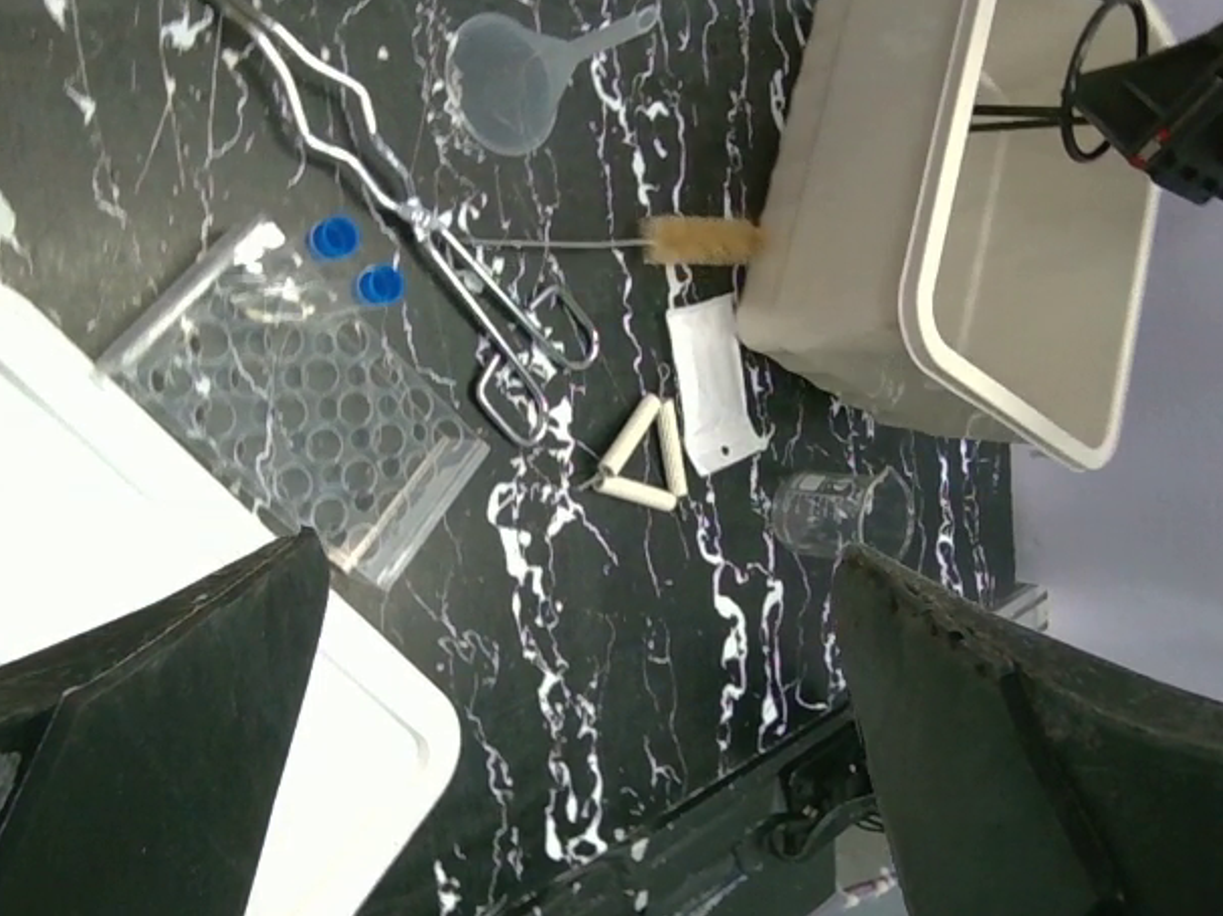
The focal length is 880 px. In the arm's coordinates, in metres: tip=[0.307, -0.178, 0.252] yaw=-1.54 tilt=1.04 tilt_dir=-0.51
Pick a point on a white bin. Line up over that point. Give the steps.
White bin: pixel (882, 325)
Spot straight below the gripper: (183, 473)
Error right in the image ≈ 0.284 m
Error up in the image ≈ 0.062 m
Image right, in the arm's axes = (cos(yaw), sin(yaw)) = (cos(-1.54), sin(-1.54)) = (0.031, -1.000)
Image up, in the arm's axes = (-sin(yaw), cos(yaw)) = (1.000, 0.031)
Move = error right · image right + error up · image up = 0.284 · (0.031, -1.000) + 0.062 · (1.000, 0.031) = (0.071, -0.282) m
Target = tip + move = (0.307, -0.178) + (0.071, -0.282) = (0.378, -0.460) m
Length of the move = √(0.071² + (-0.282)²) = 0.291 m
Lined up already (within 0.02 m)? 0.291 ≥ 0.02, so no
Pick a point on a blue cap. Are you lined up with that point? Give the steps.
Blue cap: pixel (331, 239)
Spot straight below the gripper: (183, 473)
Error right in the image ≈ 0.059 m
Error up in the image ≈ 0.091 m
Image right, in the arm's axes = (cos(yaw), sin(yaw)) = (cos(-1.54), sin(-1.54)) = (0.031, -1.000)
Image up, in the arm's axes = (-sin(yaw), cos(yaw)) = (1.000, 0.031)
Move = error right · image right + error up · image up = 0.059 · (0.031, -1.000) + 0.091 · (1.000, 0.031) = (0.093, -0.056) m
Target = tip + move = (0.307, -0.178) + (0.093, -0.056) = (0.400, -0.234) m
Length of the move = √(0.093² + (-0.056)²) = 0.109 m
Lined up (within 0.02 m)? 0.109 ≥ 0.02, so no
